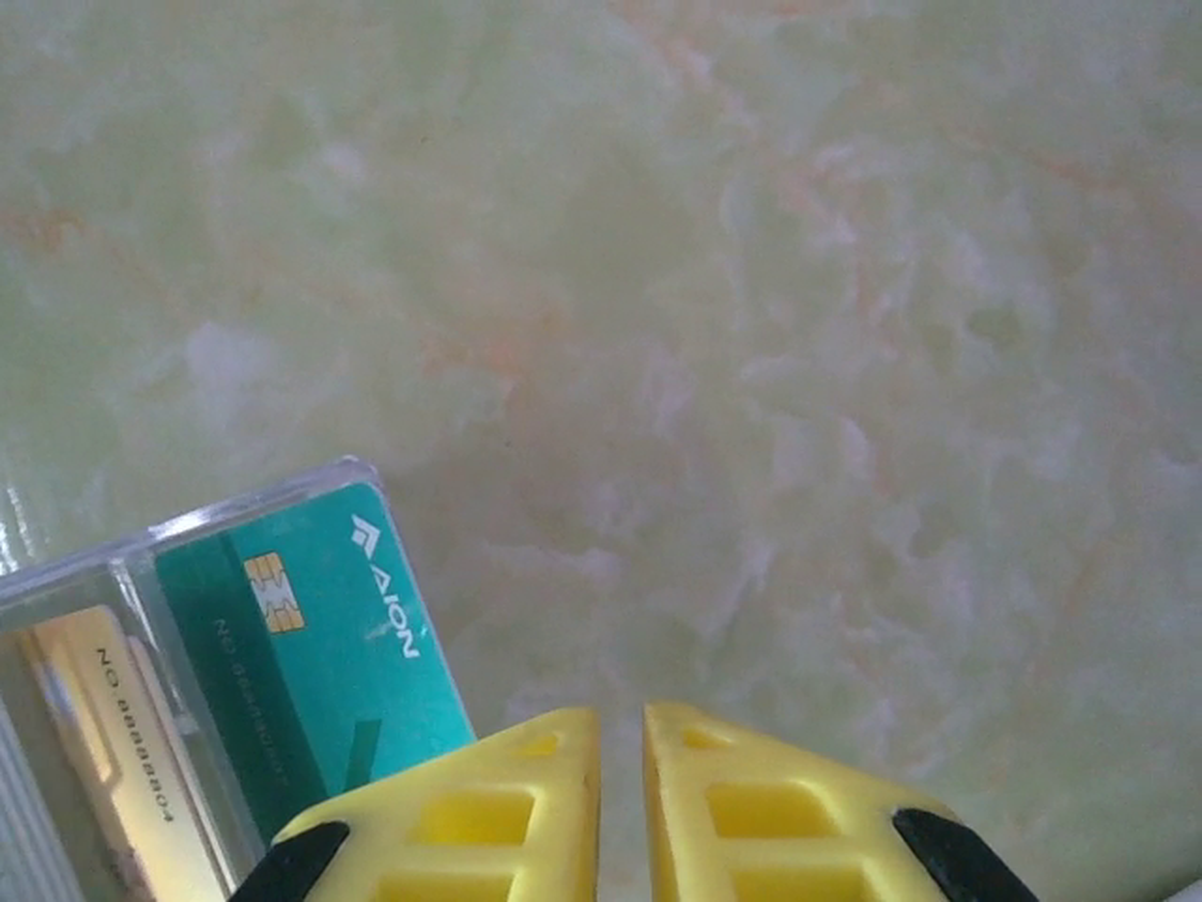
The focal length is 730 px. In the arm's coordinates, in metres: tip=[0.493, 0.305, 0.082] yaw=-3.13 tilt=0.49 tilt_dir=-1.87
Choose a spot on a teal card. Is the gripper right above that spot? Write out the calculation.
Teal card: at (297, 611)
Where the gripper would land: (570, 632)
Error right in the image ≈ -0.040 m
Error up in the image ≈ 0.017 m
Image right, in the arm's axes = (cos(yaw), sin(yaw)) = (cos(-3.13), sin(-3.13)) = (-1.000, -0.012)
Image up, in the arm's axes = (-sin(yaw), cos(yaw)) = (0.012, -1.000)
Move = error right · image right + error up · image up = -0.040 · (-1.000, -0.012) + 0.017 · (0.012, -1.000) = (0.040, -0.017) m
Goal = tip + move = (0.493, 0.305) + (0.040, -0.017) = (0.533, 0.288) m
Distance to move = √(0.040² + (-0.017)²) = 0.043 m
Lined up (within 0.02 m)? 0.043 ≥ 0.02, so no
